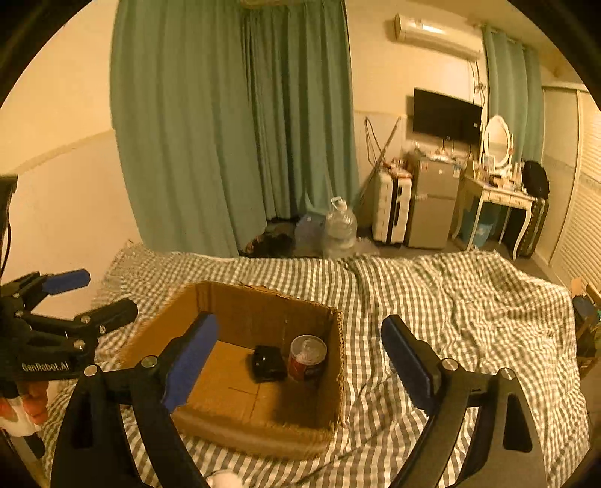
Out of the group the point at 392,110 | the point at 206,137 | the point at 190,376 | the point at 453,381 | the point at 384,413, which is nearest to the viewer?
the point at 453,381

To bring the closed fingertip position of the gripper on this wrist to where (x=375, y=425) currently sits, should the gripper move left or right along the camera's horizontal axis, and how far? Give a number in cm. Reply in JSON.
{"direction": "right", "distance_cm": 12.2}

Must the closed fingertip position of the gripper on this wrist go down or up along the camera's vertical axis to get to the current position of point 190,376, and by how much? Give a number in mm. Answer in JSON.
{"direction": "down", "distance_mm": 22}

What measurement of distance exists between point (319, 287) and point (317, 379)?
10.36 inches

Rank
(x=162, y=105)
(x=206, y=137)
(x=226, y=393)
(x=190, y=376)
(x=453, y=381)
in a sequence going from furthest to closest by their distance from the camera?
(x=206, y=137) > (x=162, y=105) > (x=226, y=393) > (x=190, y=376) > (x=453, y=381)

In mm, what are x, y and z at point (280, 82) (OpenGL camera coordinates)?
(-189, 1607, -1751)

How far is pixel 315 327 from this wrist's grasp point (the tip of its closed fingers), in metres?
0.287

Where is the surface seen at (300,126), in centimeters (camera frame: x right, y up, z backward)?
(-0.1, 117.1, -193.1)

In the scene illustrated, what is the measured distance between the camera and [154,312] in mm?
516

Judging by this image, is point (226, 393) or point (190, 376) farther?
point (226, 393)

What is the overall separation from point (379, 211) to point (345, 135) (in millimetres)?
771

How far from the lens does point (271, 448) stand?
204 mm

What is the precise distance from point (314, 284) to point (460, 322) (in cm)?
38.8

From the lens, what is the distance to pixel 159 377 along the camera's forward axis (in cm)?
7.1

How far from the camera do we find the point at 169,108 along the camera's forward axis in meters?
0.889

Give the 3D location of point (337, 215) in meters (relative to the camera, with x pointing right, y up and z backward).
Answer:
(0.273, 0.272, -1.676)

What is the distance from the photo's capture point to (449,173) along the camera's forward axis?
1.534 meters

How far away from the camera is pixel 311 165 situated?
202.0 centimetres

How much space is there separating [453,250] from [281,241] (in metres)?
1.622

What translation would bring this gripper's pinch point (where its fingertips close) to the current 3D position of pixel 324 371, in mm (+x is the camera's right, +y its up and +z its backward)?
(38, -159, -215)

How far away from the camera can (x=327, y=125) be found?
1.869 meters

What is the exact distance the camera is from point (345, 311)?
500 millimetres

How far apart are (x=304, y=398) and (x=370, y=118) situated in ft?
7.073

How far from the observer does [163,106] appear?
33.09 inches

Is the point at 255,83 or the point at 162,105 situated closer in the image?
the point at 162,105

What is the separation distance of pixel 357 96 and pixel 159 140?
1690mm

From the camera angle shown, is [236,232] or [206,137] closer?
[206,137]
